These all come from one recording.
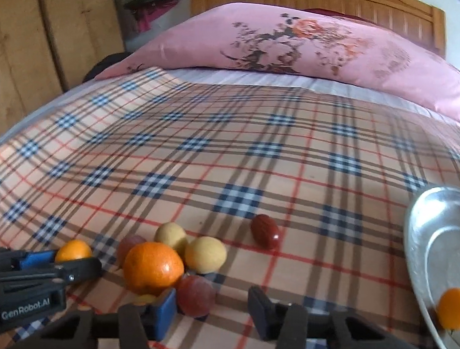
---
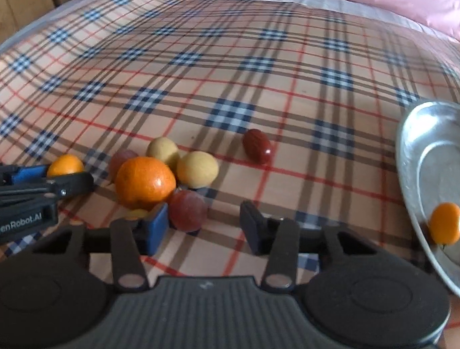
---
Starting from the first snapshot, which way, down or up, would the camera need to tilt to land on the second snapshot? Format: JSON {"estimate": "down"}
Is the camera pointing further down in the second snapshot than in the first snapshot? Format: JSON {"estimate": "yes"}
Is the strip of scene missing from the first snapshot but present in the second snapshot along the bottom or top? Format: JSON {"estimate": "bottom"}
